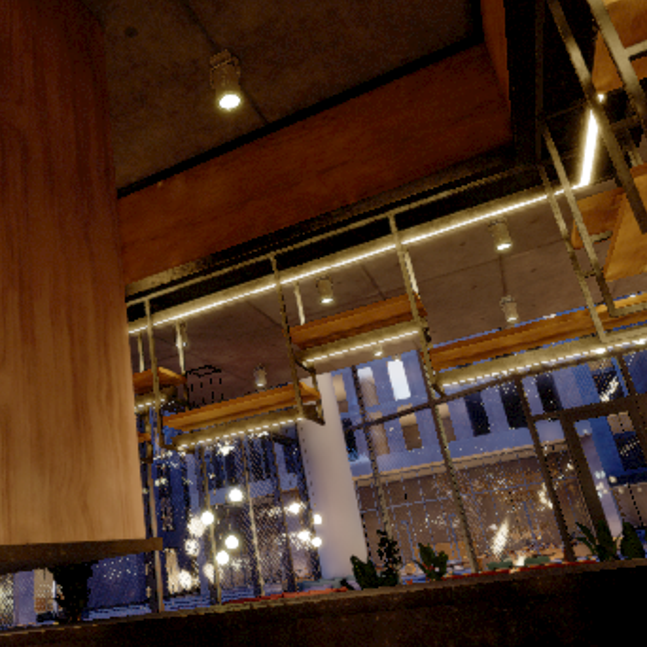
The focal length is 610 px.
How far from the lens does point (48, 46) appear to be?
2.86m

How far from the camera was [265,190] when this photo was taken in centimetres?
458

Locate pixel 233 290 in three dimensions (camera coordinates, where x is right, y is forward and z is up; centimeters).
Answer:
(-74, 474, 26)

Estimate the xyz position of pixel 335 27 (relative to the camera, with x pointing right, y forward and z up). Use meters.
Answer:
(0.04, 4.00, 1.87)

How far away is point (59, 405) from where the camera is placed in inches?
86.5

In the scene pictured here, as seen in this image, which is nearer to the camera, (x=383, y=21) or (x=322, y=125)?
(x=383, y=21)

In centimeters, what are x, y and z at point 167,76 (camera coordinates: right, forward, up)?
(-107, 400, 165)

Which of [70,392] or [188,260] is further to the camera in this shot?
[188,260]

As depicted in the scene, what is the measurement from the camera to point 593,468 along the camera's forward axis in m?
36.3

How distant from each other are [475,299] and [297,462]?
31.4 feet

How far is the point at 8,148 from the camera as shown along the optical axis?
233 cm

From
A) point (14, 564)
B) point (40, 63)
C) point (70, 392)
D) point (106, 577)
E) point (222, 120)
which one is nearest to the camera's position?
point (14, 564)

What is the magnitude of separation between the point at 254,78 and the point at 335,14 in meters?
0.67

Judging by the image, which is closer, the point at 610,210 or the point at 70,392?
the point at 70,392

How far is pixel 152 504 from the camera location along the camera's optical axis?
9.50m

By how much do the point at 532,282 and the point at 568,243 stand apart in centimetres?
539

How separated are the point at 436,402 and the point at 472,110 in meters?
12.0

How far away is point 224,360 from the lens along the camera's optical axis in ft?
31.7

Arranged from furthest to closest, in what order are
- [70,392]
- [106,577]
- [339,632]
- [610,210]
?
[106,577] > [339,632] > [610,210] > [70,392]

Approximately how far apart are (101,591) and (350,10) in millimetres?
47647

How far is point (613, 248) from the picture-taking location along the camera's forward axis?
2.89 metres

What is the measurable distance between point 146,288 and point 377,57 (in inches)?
91.8

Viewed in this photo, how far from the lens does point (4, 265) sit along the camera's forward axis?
83.5 inches
